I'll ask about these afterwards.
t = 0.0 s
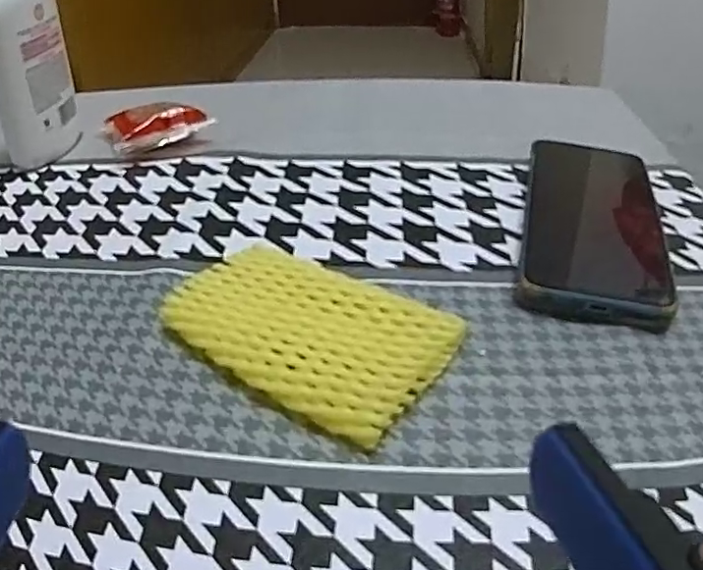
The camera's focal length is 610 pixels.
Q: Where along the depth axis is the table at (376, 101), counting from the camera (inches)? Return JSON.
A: {"answer_in": 18.3}
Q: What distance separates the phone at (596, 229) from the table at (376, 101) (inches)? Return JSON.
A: {"answer_in": 9.3}
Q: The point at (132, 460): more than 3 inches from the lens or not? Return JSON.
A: {"answer": true}
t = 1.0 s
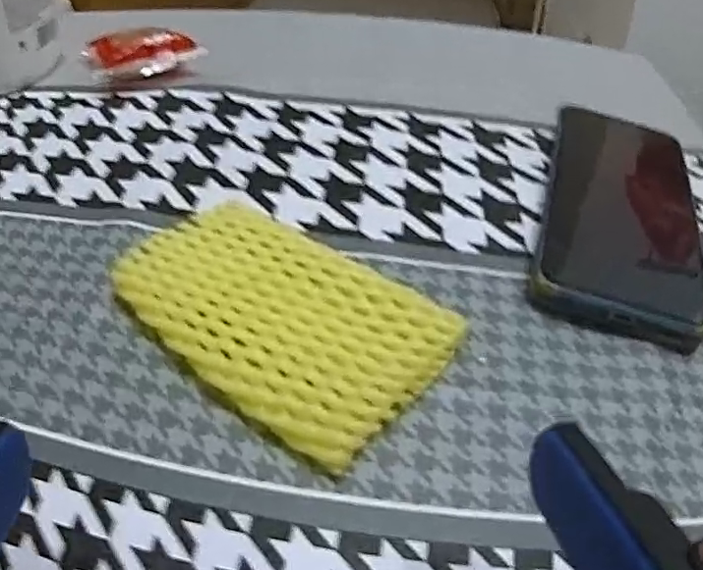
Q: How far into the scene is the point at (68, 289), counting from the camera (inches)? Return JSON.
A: {"answer_in": 8.4}
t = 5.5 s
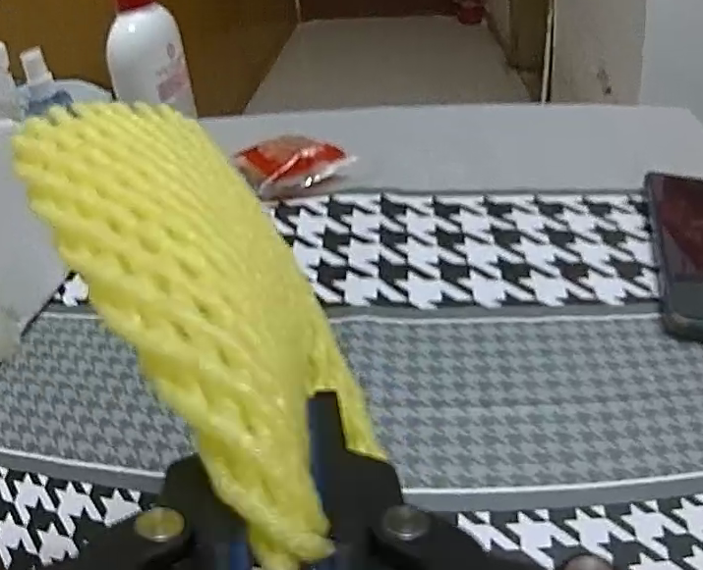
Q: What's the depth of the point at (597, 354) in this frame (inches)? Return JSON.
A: {"answer_in": 11.4}
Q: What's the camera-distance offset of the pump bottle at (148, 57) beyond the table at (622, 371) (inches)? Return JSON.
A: {"answer_in": 3.4}
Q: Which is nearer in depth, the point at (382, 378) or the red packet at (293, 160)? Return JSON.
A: {"answer": "point at (382, 378)"}
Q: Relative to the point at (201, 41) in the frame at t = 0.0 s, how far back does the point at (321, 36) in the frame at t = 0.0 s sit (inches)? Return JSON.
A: {"answer_in": 46.1}
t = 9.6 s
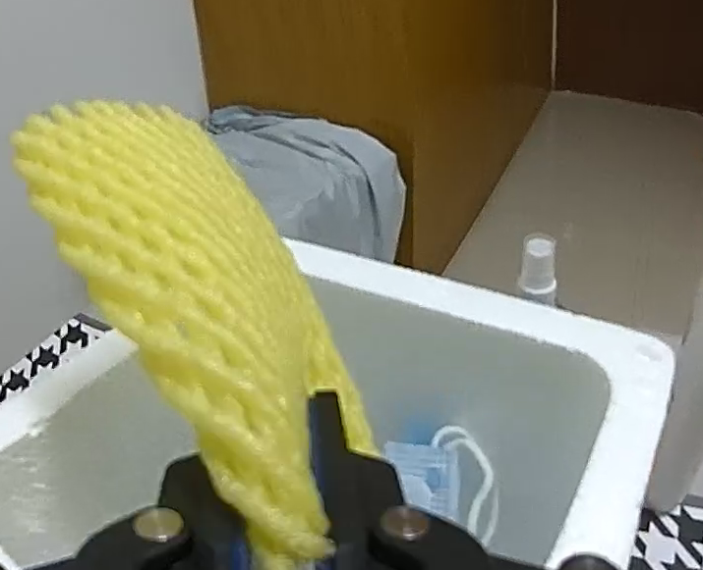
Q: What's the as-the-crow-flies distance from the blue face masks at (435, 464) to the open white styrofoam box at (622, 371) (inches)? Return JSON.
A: {"answer_in": 3.1}
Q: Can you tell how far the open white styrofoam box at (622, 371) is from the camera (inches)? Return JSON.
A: {"answer_in": 6.6}
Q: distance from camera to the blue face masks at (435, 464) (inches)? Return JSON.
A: {"answer_in": 8.5}
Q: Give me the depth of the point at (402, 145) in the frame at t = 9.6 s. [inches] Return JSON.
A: {"answer_in": 55.8}
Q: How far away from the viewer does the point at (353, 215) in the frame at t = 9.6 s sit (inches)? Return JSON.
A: {"answer_in": 51.3}
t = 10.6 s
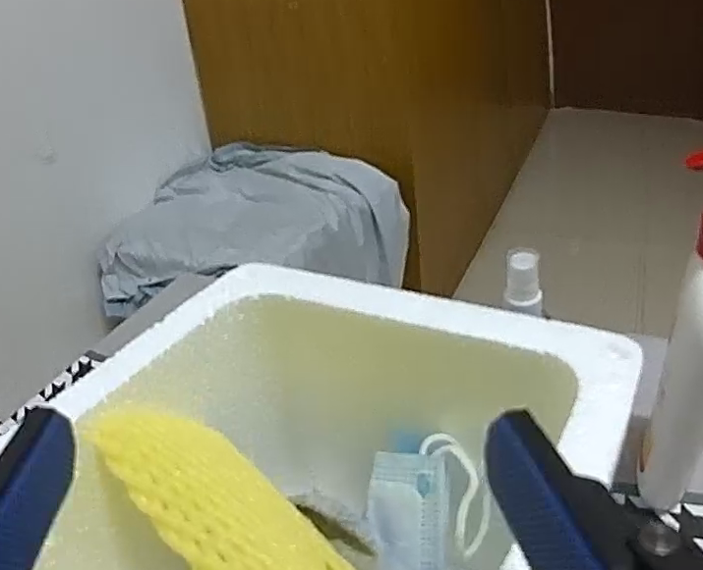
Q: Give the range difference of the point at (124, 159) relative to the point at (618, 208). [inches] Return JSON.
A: {"answer_in": -37.9}
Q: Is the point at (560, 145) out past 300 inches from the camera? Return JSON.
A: {"answer": false}
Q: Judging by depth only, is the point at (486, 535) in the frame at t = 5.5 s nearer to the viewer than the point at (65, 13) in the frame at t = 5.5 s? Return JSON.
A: {"answer": true}
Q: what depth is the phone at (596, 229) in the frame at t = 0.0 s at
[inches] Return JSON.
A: {"answer_in": 11.5}
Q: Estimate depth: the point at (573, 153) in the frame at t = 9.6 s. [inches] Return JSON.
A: {"answer_in": 105.7}
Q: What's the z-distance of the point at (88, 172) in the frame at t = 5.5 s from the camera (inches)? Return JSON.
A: {"answer_in": 4.3}
